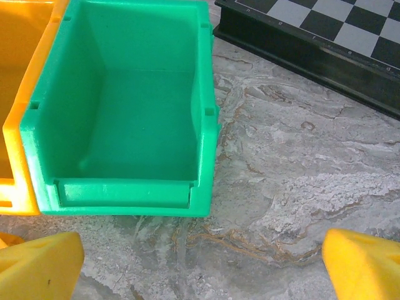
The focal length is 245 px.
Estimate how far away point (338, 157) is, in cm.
24.0
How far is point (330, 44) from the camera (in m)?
0.256
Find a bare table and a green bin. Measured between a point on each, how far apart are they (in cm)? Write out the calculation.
Bare table: at (281, 162), depth ≈ 23.4 cm
Green bin: at (118, 190), depth ≈ 16.9 cm
Offset in the image plane ≈ 13.5 cm
Depth offset = 23.4 - 16.9 = 6.5 cm
Total distance = sqrt(offset in the image plane^2 + depth offset^2) = sqrt(13.5^2 + 6.5^2) = 15.0 cm
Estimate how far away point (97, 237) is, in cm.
19.5
